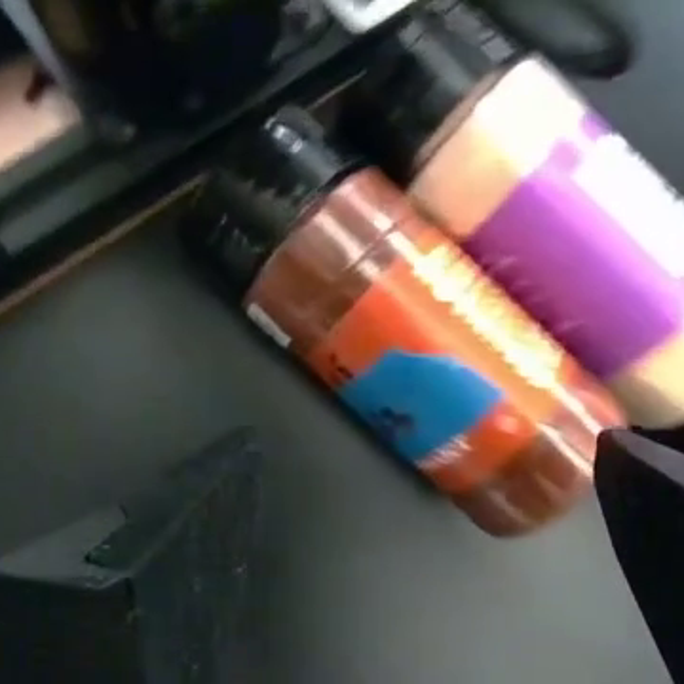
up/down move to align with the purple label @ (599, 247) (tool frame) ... 3 cm up.
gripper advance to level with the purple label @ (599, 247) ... 5 cm.
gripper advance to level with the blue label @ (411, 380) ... 3 cm.
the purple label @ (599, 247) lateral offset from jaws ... 5 cm to the right.
